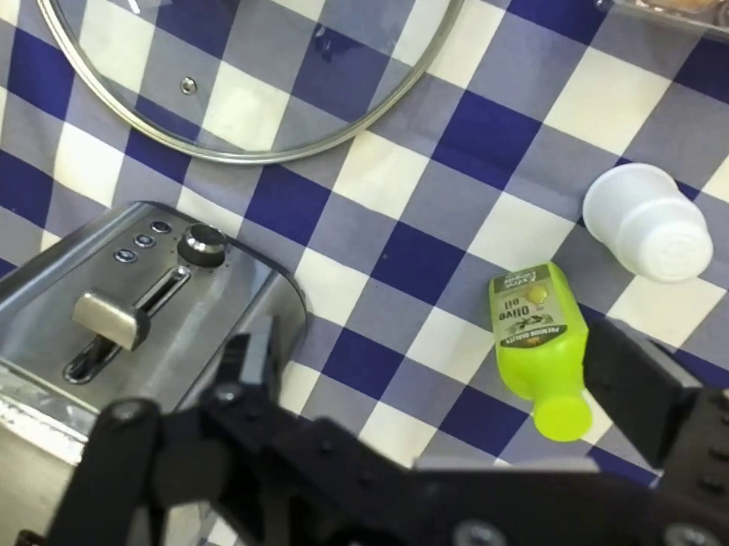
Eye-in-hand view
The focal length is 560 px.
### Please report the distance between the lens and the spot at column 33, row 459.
~7.7 inches.

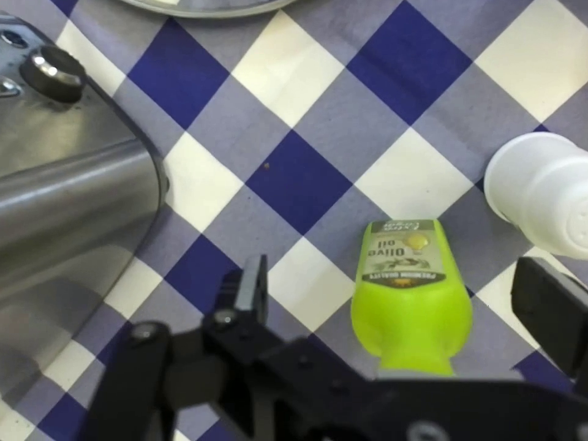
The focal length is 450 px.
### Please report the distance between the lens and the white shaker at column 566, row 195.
~5.9 inches.

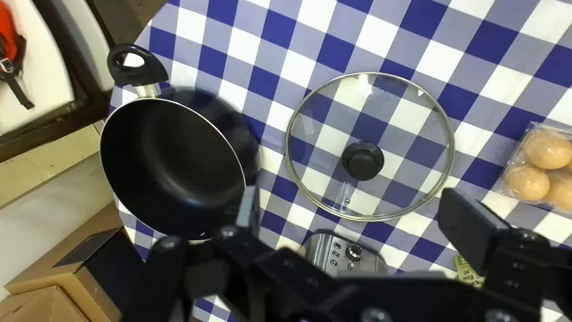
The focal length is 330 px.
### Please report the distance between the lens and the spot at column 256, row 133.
~21.1 inches.

